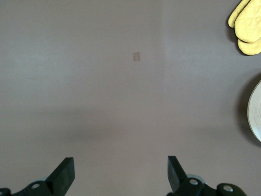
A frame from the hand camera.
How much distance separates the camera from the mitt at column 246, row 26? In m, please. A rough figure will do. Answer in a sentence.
In camera coordinates, the mitt at column 246, row 26 has a depth of 0.51 m.
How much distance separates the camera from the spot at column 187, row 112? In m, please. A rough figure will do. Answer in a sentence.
In camera coordinates, the spot at column 187, row 112 has a depth of 0.58 m.
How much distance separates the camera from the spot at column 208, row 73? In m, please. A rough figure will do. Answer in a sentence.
In camera coordinates, the spot at column 208, row 73 has a depth of 0.56 m.
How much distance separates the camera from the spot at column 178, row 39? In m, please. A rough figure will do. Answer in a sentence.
In camera coordinates, the spot at column 178, row 39 has a depth of 0.55 m.
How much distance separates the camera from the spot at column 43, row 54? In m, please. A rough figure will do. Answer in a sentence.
In camera coordinates, the spot at column 43, row 54 has a depth of 0.57 m.
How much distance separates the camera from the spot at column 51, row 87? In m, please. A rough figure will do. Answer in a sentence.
In camera coordinates, the spot at column 51, row 87 has a depth of 0.58 m.
